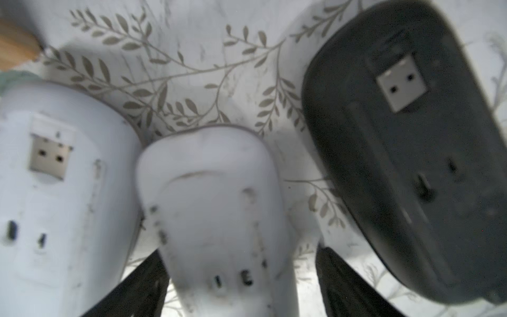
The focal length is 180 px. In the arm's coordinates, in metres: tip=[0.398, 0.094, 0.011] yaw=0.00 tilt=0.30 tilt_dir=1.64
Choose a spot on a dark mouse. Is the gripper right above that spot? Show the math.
Dark mouse: pixel (405, 150)
Where the gripper would land: (246, 257)
Offset right in the picture ≈ 0.054 m
Offset up in the picture ≈ 0.057 m
Picture right, in the arm's axes = (cos(yaw), sin(yaw)) = (cos(0.00), sin(0.00)) = (1.000, 0.000)
Picture up, in the arm's axes = (-sin(yaw), cos(yaw)) = (0.000, 1.000)
Move = offset right × picture right + offset up × picture up = 0.054 × (1.000, 0.000) + 0.057 × (0.000, 1.000) = (0.054, 0.057) m
Goal = tip + move = (0.398, 0.094) + (0.054, 0.057) = (0.452, 0.151) m
Distance to move = √(0.054² + 0.057²) = 0.079 m
Lined up (within 0.02 m)? 0.079 ≥ 0.02, so no
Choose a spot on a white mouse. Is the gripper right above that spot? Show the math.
White mouse: pixel (63, 178)
Where the gripper would land: (246, 257)
Offset right in the picture ≈ -0.067 m
Offset up in the picture ≈ 0.047 m
Picture right, in the arm's axes = (cos(yaw), sin(yaw)) = (cos(0.00), sin(0.00)) = (1.000, 0.000)
Picture up, in the arm's axes = (-sin(yaw), cos(yaw)) = (0.000, 1.000)
Move = offset right × picture right + offset up × picture up = -0.067 × (1.000, 0.000) + 0.047 × (0.000, 1.000) = (-0.067, 0.047) m
Goal = tip + move = (0.398, 0.094) + (-0.067, 0.047) = (0.331, 0.141) m
Distance to move = √((-0.067)² + 0.047²) = 0.082 m
Lined up (within 0.02 m)? 0.082 ≥ 0.02, so no
